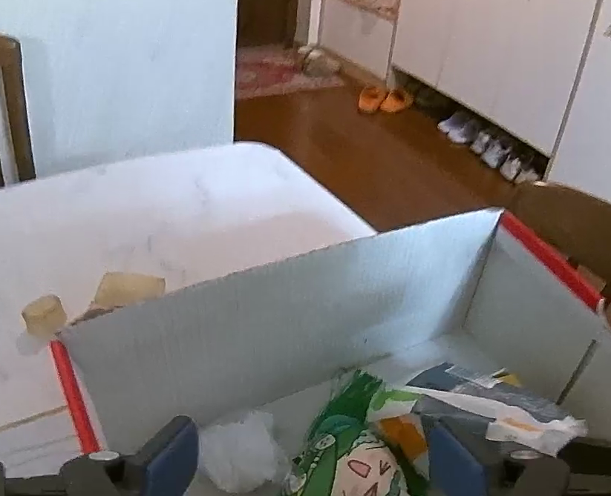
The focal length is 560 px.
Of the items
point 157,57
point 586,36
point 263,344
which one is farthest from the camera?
point 586,36

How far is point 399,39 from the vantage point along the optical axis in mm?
2490

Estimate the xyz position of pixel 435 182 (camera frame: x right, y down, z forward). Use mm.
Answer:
(507, -263, 2124)

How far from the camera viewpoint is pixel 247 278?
0.911ft

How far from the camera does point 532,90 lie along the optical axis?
1.935 meters

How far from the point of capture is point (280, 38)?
3.107 meters

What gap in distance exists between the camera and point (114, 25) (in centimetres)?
111.7

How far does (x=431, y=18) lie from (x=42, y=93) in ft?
5.755

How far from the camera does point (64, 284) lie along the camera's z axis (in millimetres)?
417

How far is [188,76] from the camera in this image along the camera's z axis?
129.6 centimetres

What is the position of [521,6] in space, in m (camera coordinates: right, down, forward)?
(0.807, -0.934, 1.849)

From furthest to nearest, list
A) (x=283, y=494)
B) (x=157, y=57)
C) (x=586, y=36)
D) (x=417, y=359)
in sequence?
(x=586, y=36)
(x=157, y=57)
(x=417, y=359)
(x=283, y=494)

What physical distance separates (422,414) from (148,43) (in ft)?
3.789

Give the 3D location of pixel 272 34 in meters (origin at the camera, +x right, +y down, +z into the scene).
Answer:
(-0.194, -1.256, 3.078)

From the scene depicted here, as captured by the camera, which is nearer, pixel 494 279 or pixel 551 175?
pixel 494 279

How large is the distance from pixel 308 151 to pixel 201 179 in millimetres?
1699

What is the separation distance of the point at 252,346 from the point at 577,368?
201mm

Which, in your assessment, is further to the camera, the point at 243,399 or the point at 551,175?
the point at 551,175

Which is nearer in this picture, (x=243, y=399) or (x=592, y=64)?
(x=243, y=399)

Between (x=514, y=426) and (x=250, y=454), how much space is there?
0.462ft

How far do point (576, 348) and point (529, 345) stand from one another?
4.2 centimetres

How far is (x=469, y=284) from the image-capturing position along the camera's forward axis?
14.93 inches

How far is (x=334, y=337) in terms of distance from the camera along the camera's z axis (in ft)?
1.109
